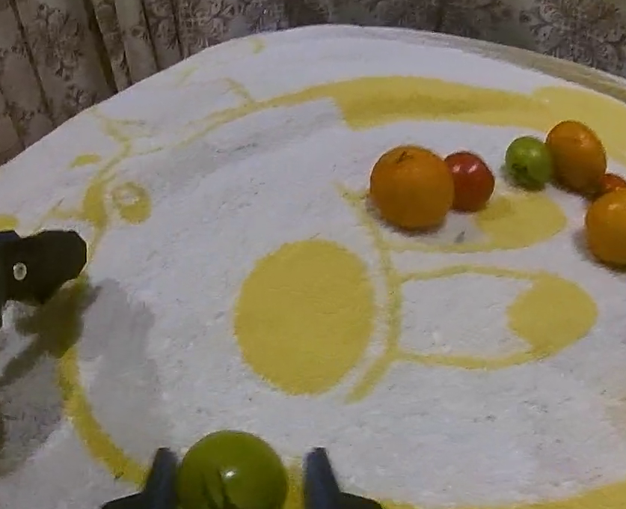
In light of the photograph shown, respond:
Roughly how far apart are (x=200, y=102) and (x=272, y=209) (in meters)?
0.160

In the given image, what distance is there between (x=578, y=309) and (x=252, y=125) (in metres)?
0.213

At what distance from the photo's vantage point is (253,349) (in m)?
0.157

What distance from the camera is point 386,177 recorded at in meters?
0.198

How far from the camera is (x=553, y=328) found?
0.161 metres

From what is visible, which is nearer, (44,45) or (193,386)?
(193,386)

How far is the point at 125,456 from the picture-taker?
12.4cm

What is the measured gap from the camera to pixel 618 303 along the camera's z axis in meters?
0.170

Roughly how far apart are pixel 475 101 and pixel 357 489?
281 mm

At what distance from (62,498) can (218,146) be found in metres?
0.212

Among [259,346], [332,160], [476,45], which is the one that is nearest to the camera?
[259,346]

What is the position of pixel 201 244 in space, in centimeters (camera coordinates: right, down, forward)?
(-4.9, -0.5, 20.1)

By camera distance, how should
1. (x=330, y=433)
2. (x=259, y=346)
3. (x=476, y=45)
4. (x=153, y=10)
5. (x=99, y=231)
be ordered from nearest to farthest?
(x=330, y=433) → (x=259, y=346) → (x=99, y=231) → (x=476, y=45) → (x=153, y=10)

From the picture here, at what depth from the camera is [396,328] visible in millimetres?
163

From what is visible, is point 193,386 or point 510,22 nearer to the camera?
point 193,386

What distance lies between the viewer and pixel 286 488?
110mm

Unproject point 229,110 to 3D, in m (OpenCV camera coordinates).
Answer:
(-0.054, -0.103, 0.310)

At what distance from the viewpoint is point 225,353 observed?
0.155 meters

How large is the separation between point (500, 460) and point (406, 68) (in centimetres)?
31.9

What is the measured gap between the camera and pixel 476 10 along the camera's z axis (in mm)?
451

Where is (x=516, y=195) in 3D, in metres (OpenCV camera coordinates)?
(0.109, -0.035, 0.229)

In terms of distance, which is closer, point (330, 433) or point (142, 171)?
point (330, 433)
